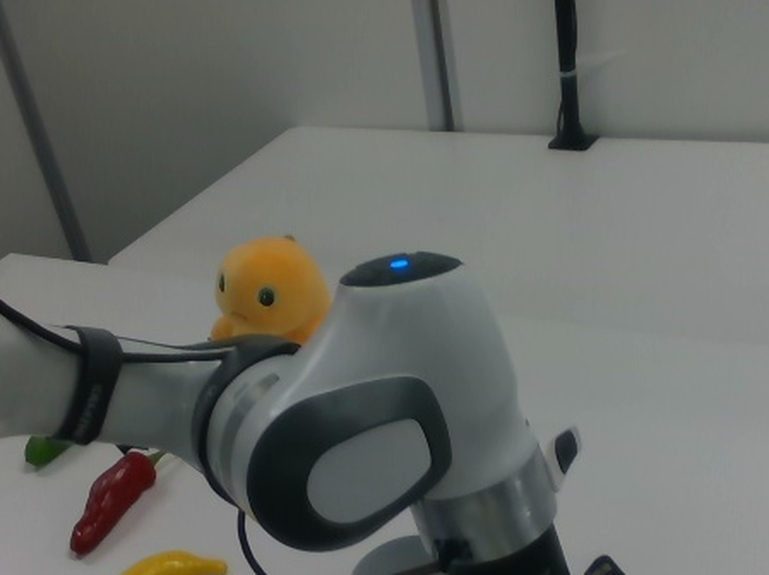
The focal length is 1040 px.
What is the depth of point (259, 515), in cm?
53.7
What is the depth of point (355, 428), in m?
0.527
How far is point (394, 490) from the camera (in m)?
0.543
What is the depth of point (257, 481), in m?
0.528
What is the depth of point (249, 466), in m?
0.530
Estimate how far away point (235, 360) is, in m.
0.611
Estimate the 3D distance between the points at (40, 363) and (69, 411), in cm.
3.6
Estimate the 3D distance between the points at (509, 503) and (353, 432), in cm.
11.9
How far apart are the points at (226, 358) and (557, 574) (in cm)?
23.9
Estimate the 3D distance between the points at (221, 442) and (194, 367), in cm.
7.1
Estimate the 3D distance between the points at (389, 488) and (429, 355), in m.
0.074
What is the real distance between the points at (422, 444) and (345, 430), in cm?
4.5
